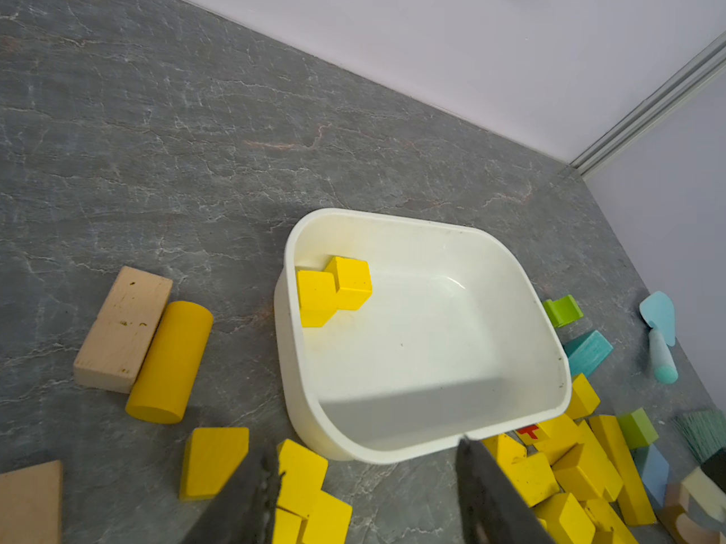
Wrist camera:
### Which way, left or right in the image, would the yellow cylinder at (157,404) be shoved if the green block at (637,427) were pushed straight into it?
Left.

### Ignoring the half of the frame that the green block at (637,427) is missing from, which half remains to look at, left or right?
Right.

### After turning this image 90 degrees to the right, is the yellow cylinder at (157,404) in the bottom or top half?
Top.

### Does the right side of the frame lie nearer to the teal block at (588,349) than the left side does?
Yes.

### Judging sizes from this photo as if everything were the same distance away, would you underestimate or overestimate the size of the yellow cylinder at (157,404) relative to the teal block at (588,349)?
Overestimate.

